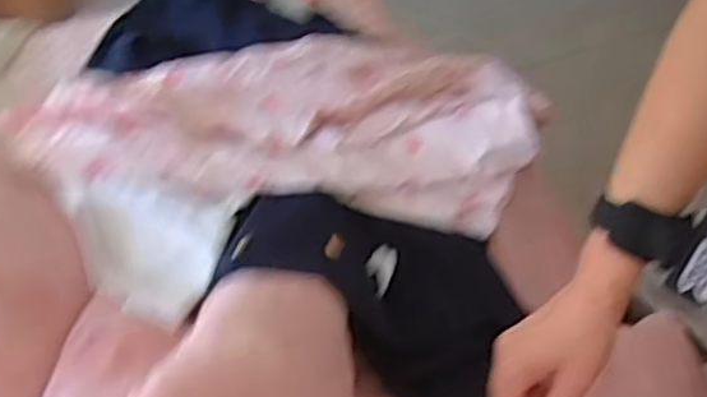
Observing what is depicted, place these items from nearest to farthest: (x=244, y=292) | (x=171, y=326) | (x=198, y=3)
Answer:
(x=244, y=292)
(x=171, y=326)
(x=198, y=3)

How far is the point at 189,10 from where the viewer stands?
84.6cm

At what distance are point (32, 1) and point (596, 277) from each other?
1795 millimetres

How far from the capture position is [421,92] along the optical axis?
0.814 meters

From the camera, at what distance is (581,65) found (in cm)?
162.0

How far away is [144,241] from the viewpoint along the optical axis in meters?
0.698

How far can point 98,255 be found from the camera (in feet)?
2.271

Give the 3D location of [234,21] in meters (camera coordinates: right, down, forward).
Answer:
(-0.123, -0.184, 0.821)

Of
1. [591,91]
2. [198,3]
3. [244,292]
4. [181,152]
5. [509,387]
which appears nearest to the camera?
[509,387]

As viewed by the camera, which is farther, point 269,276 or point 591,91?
point 591,91

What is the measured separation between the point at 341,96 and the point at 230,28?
140 millimetres

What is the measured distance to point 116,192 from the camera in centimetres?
71.2

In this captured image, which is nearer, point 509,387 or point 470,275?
point 509,387

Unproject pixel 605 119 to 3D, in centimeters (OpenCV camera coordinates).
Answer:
(47.6, -15.0, 144.2)

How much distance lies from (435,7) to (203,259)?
1587 mm

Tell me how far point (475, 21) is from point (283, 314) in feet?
5.780

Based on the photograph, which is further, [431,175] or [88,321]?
[431,175]

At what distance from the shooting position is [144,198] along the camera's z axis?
709 mm

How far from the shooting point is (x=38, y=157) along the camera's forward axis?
2.446 feet

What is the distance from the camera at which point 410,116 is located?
773mm

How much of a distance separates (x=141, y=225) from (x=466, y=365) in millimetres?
316

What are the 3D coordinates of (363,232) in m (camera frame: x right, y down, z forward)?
(0.009, 0.032, 0.705)

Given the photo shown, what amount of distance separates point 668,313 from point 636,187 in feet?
0.999
